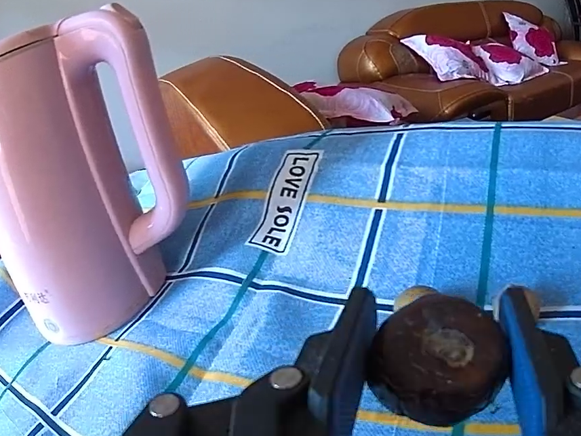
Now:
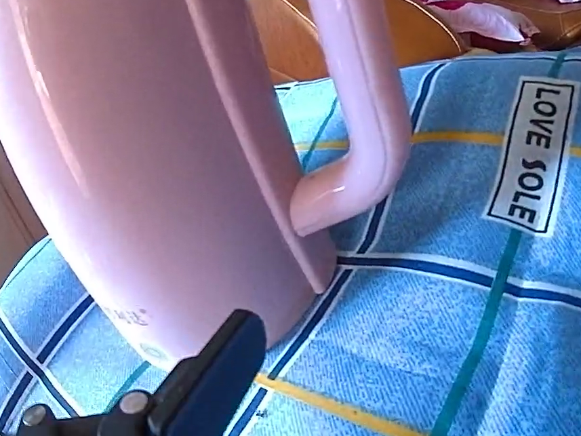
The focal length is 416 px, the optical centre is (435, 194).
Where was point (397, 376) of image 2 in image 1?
[179, 333]
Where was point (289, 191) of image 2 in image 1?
[128, 226]
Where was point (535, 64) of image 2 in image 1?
[303, 140]
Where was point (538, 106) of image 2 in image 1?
[293, 169]
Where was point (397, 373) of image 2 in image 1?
[179, 332]
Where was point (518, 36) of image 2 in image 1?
[388, 117]
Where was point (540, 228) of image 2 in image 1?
[281, 249]
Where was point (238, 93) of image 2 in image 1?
[99, 165]
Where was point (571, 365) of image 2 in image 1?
[272, 324]
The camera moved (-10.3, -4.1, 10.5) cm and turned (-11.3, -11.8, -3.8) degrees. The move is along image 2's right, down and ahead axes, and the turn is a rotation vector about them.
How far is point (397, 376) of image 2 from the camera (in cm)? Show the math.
Match in image 1: (179, 333)
Lens distortion: too large to triangulate
Estimated depth ≈ 15.4 cm
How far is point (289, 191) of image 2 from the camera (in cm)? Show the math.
Match in image 1: (128, 226)
Lens distortion: too large to triangulate
Estimated depth ≈ 16.9 cm
